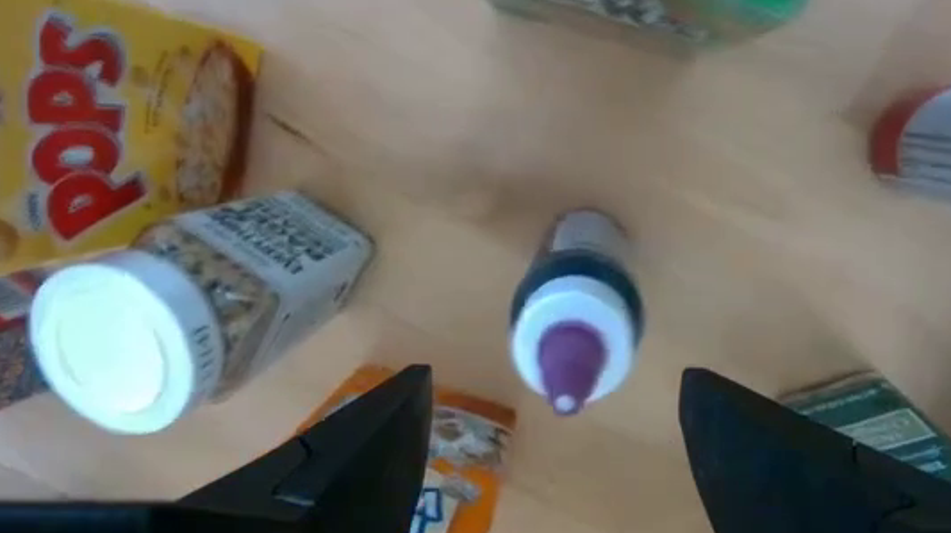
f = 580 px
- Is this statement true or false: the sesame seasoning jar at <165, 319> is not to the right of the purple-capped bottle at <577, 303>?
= true
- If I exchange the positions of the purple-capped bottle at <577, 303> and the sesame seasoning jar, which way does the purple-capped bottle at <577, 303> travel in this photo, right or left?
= left
